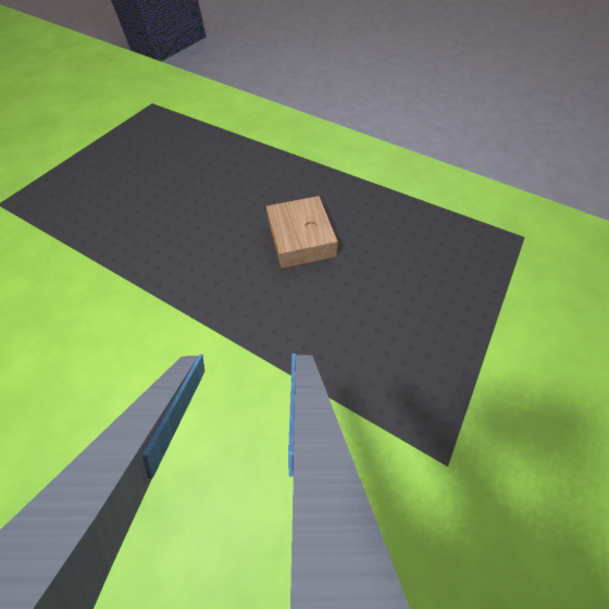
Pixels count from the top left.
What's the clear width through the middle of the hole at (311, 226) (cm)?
1.4
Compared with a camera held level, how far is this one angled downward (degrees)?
59
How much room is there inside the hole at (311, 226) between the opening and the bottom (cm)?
0.3
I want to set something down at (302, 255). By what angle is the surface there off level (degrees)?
89
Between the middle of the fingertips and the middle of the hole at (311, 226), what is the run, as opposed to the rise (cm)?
21.8
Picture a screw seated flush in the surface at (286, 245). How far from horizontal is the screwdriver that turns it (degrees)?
89
